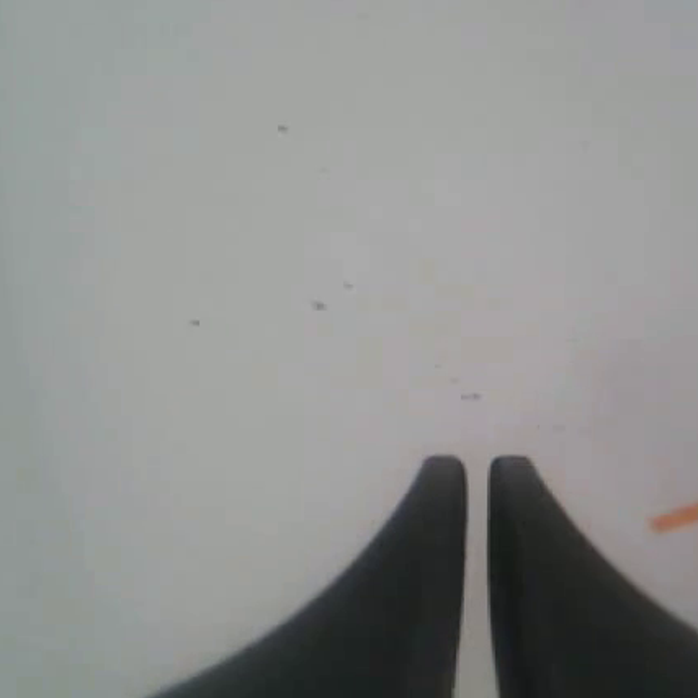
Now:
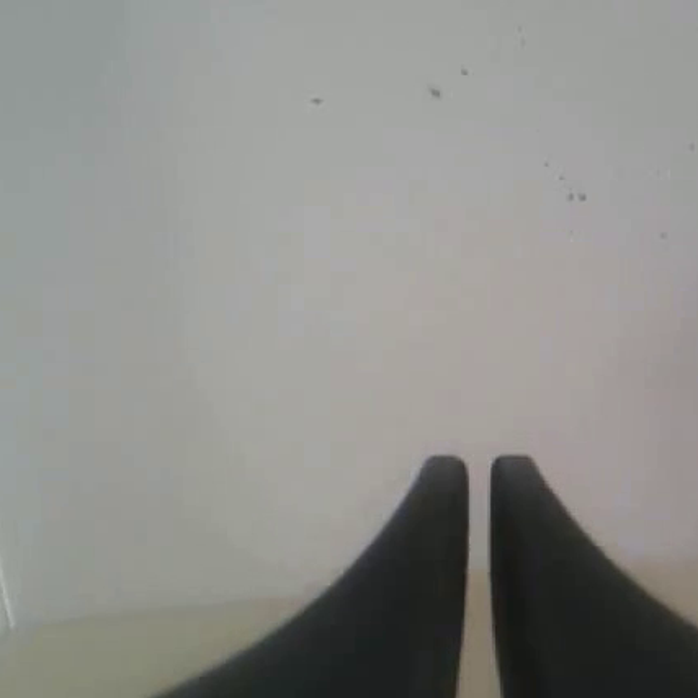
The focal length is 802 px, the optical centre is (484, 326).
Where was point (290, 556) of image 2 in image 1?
out of view
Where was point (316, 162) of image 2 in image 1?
[197, 381]
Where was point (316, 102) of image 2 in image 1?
[195, 321]
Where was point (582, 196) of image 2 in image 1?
[474, 392]
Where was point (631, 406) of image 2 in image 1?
hidden
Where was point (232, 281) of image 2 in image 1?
[111, 514]
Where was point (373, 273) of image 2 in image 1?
[265, 489]
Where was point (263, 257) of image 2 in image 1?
[144, 484]
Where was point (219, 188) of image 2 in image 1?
[93, 417]
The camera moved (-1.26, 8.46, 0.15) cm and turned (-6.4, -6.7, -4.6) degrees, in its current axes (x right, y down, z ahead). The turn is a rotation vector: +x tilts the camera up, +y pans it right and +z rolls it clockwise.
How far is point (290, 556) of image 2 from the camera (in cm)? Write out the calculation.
Same point in image 1: out of view, so can't triangulate
Depth ~ 68.1 cm
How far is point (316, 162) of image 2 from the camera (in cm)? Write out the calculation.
Same point in image 1: (197, 381)
Lens distortion: small
Without the rotation = (197, 381) rotated by (6.4, 6.7, 4.6) degrees = (299, 272)
Parallax in y = 272 - 162 = 110 px
Pixels from centre = 272 - 326 = -54 px
Depth = (focal length * move down - pixels from centre * move ahead) / parallax = (802 * 8.46 - (-54) * 0.15) / 110 = (6784.92 - (-8.1)) / 110 = 6793.02 / 110 = 61.8 cm
